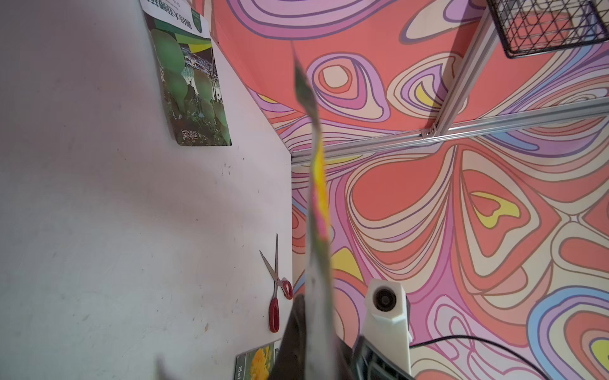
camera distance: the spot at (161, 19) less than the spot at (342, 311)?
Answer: Yes
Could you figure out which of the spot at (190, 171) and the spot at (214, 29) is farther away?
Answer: The spot at (214, 29)
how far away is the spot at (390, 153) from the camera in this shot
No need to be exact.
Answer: About 0.67 m
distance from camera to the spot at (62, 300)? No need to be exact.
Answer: About 0.14 m
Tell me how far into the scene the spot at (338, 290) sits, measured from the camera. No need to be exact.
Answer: About 0.58 m
